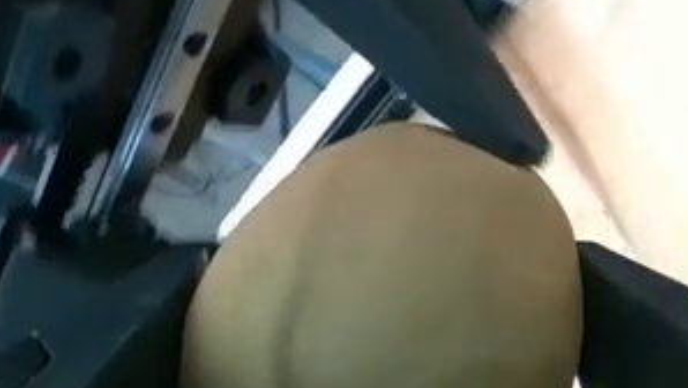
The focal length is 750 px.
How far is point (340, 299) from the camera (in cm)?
8.6
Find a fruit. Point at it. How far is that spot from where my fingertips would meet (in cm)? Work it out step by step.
Where the fingertips would meet: at (389, 283), depth ≈ 11.0 cm
Fruit: at (384, 322), depth ≈ 8.4 cm
Ahead = object depth - fingertip depth = 8.4 - 11.0 = -2.6 cm
Right of the fingertips ≈ -0.3 cm
Down from the fingertips ≈ 0.0 cm
Total distance = √(ahead² + right² + down²) = √((-2.6)² + (-0.3)² + 0.0²) = 2.6 cm
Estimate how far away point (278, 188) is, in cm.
10.0
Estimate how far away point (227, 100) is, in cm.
18.1
